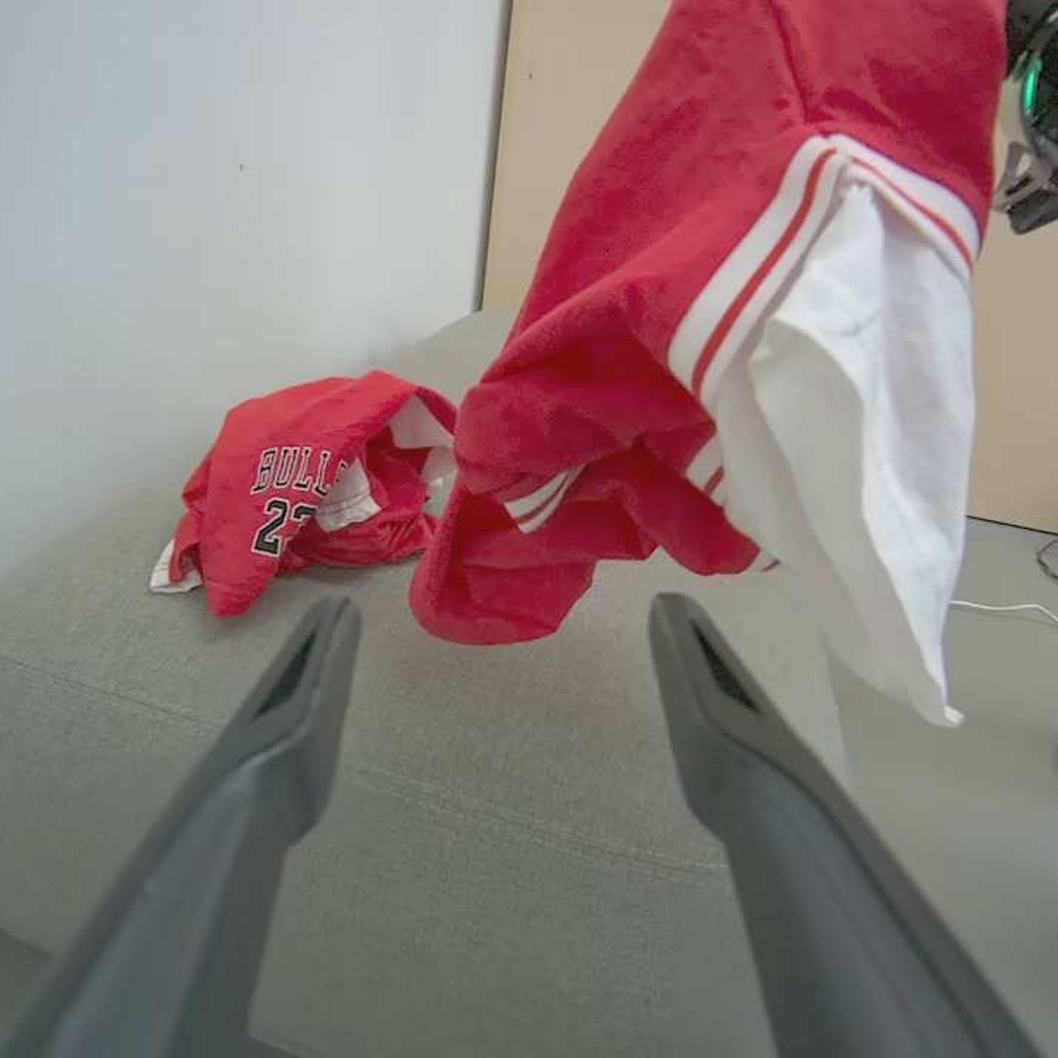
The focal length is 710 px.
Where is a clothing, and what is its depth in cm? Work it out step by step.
Location: (304, 490)
Endpoints: (267, 396), (323, 563)
Size in the image = √((323 − 267)² + (563 − 396)²) = 176 px
True size ≈ 10.6 cm
Depth = focal length × true size / size in the image = 710 × 10.6 / 176 = 42.8 cm
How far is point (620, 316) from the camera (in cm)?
19.2
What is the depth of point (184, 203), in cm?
68.0
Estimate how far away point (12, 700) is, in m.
0.397
